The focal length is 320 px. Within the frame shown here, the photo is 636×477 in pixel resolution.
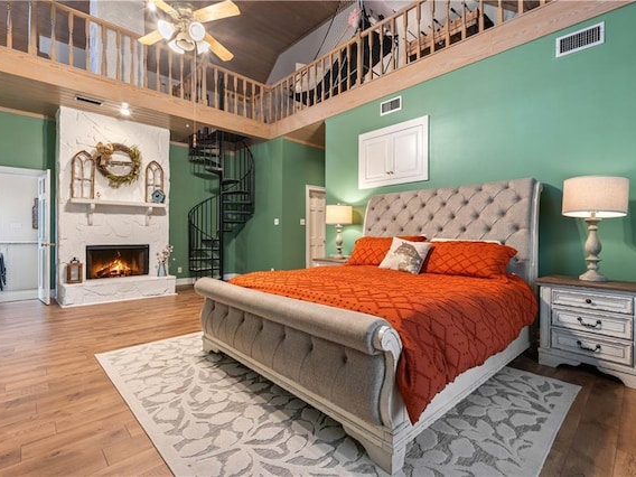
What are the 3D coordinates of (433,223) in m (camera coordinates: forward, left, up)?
(3.55, -1.26, 0.16)

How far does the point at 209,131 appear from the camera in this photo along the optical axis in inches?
266

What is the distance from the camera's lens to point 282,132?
5906 millimetres

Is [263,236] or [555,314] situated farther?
[263,236]

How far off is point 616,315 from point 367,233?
2.48 m

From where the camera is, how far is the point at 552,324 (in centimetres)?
253

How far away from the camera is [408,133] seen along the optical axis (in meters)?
4.03

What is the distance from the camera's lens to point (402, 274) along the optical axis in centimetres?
274

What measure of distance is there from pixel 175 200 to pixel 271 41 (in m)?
4.57

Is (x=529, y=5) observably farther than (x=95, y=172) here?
No

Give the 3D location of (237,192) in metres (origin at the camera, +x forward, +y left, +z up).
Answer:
(6.49, 1.63, 0.94)

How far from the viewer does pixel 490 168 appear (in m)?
3.38

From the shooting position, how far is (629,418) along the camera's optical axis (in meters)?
1.84

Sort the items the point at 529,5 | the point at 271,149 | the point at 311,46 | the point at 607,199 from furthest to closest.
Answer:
the point at 311,46 > the point at 271,149 > the point at 529,5 > the point at 607,199

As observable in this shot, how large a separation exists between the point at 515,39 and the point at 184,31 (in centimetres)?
329

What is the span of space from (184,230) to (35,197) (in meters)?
3.26

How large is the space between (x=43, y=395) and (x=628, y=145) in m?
4.61

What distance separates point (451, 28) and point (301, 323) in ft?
14.1

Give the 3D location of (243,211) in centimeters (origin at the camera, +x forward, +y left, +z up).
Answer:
(674, 158, 58)

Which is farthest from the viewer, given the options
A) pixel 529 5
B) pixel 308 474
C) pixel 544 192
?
pixel 529 5

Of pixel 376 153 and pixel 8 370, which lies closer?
pixel 8 370

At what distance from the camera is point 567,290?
96.1 inches

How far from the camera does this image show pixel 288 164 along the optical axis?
20.0 feet
